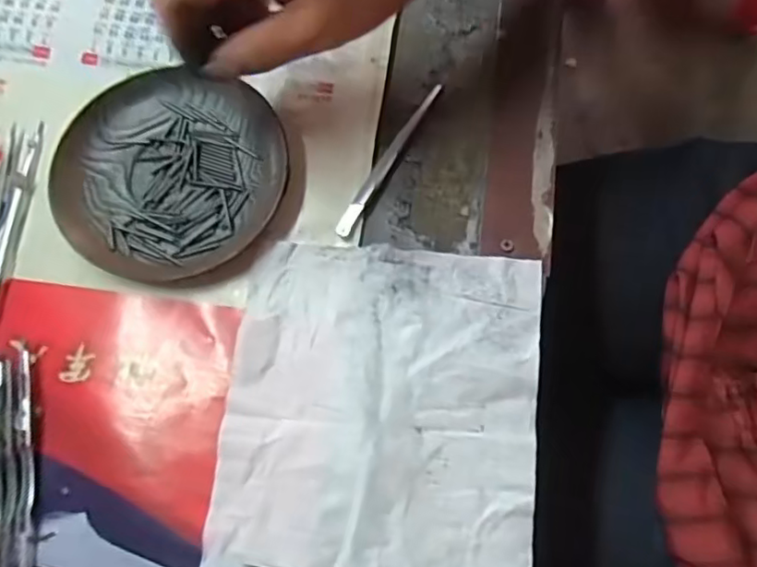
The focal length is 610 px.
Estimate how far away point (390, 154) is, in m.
0.331
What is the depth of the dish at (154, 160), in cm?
32.1
